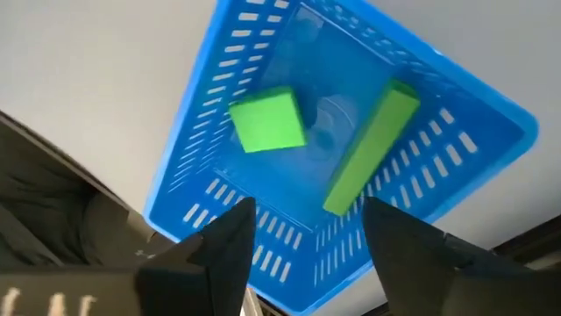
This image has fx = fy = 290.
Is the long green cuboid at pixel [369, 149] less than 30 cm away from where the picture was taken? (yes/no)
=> Yes
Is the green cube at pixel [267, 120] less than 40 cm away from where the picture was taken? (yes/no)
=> Yes
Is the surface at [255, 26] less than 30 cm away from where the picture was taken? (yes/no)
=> Yes
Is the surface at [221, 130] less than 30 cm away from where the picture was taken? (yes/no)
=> Yes
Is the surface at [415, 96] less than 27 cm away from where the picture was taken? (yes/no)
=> Yes
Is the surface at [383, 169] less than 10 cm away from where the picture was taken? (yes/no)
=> No
